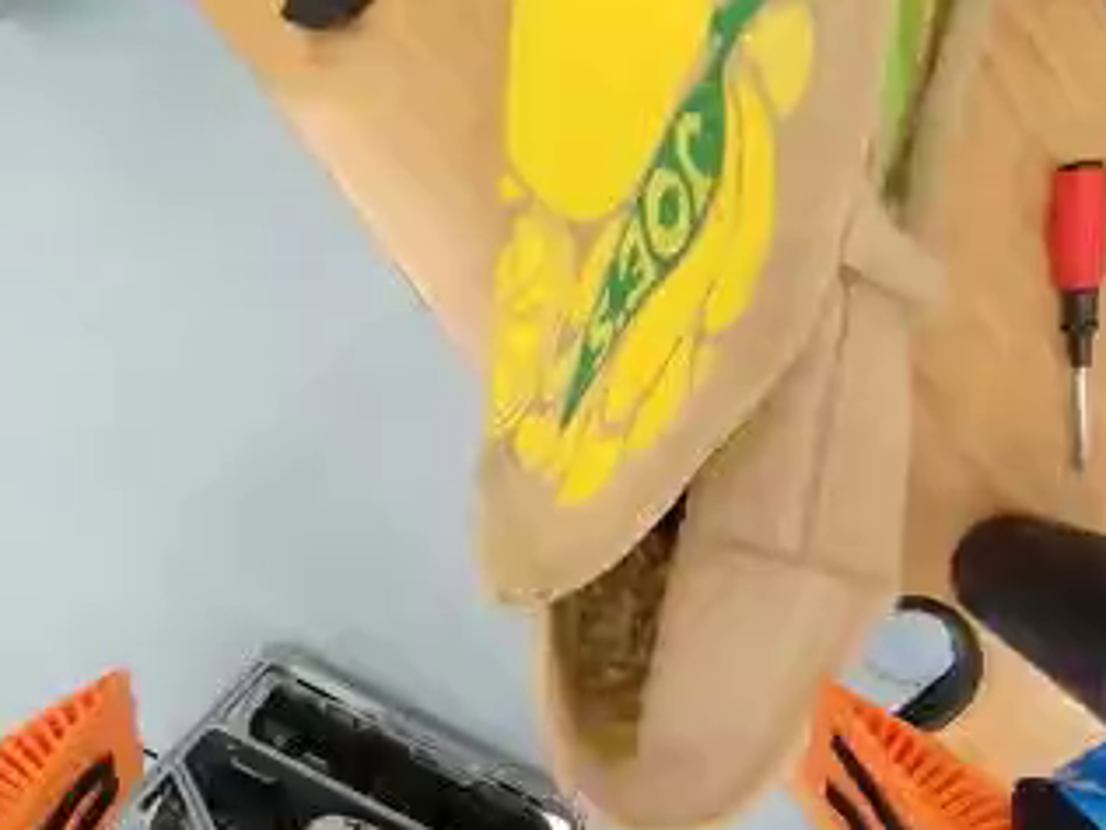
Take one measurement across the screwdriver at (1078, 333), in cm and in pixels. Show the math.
Real span ≈ 17.2 cm
Opposite edges: (1078, 162), (1078, 467)
Span in pixels = 467 − 162 = 305 px
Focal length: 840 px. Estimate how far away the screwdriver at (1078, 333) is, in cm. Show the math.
Depth = focal length × real span ÷ span in pixels = 840 × 17.2 ÷ 305 = 47.4 cm
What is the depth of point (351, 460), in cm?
128.4
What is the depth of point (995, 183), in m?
0.472
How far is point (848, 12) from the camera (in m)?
0.222
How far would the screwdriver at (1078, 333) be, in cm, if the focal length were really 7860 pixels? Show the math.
Depth = focal length × real span ÷ span in pixels = 7860 × 17.2 ÷ 305 = 443.3 cm
